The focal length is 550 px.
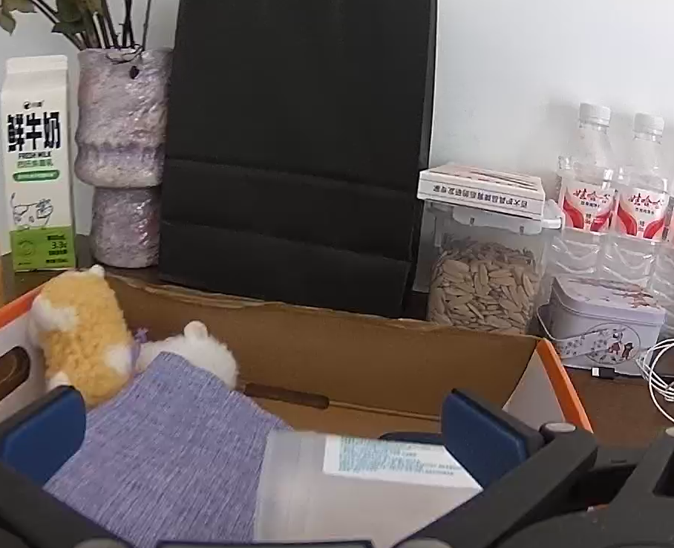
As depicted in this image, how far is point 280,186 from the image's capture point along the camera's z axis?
1.664ft

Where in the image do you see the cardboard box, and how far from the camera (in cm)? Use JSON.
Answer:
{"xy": [382, 349], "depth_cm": 35.4}

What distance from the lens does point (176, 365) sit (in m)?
0.299

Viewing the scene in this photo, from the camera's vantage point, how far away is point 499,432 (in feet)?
0.352

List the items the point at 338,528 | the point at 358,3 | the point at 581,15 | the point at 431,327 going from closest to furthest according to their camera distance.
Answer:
1. the point at 338,528
2. the point at 431,327
3. the point at 358,3
4. the point at 581,15

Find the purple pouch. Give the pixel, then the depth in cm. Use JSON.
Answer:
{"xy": [163, 456], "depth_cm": 23.7}

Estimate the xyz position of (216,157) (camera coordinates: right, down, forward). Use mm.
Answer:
(-116, -113, 518)

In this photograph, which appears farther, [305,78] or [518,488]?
[305,78]

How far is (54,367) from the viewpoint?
0.278 m

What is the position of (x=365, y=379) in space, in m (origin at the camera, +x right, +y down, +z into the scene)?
(0.020, 0.070, 0.364)

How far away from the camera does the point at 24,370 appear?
30.2 centimetres

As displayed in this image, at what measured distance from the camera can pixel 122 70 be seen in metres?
0.498

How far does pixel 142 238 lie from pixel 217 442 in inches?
14.57

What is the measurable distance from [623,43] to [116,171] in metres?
0.551

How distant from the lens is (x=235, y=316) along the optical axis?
0.362 m

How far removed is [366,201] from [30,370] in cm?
31.0

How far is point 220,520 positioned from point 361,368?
6.60 inches

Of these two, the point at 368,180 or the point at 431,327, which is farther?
the point at 368,180

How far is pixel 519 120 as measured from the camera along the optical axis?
54.0 cm
